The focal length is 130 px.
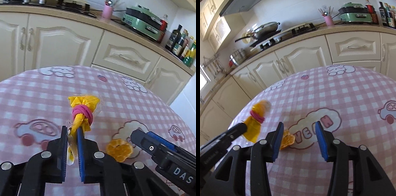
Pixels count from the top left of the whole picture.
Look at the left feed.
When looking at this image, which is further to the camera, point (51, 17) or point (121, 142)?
point (51, 17)

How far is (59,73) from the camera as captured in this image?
257 mm

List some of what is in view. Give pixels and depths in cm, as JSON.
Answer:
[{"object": "yellow plastic wrapper", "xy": [92, 100], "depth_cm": 15.9}, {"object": "orange peel", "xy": [118, 149], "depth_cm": 17.4}, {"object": "green appliance", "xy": [142, 18], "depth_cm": 70.8}, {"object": "pink utensil cup", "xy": [107, 11], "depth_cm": 87.7}]

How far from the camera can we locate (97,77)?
300 millimetres

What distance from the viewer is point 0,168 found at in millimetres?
51

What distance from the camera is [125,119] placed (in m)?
0.235

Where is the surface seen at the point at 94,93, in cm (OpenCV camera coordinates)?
(-0.7, -0.9, 25.3)

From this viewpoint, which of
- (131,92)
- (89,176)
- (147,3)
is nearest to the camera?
(89,176)

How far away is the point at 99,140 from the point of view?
181mm

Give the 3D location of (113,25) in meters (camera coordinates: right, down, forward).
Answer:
(0.104, -0.394, 0.627)

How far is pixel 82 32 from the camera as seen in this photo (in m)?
0.616

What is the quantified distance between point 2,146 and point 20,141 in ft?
0.083

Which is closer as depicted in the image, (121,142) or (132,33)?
(121,142)

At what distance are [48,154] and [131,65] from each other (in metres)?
0.783

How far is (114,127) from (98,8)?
1149 mm

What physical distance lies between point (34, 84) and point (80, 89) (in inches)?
3.49

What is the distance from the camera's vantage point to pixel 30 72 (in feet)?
0.750

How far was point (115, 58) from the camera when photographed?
2.428 feet
